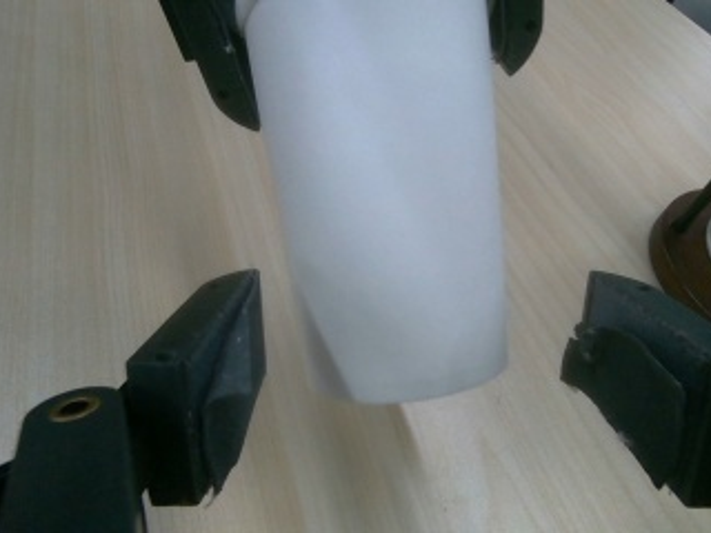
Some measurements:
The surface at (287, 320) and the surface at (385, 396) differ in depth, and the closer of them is the surface at (385, 396).
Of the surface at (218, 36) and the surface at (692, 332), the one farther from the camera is the surface at (218, 36).
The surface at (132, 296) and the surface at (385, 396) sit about 0.137 metres from each other.
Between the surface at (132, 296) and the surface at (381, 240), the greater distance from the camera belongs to the surface at (132, 296).
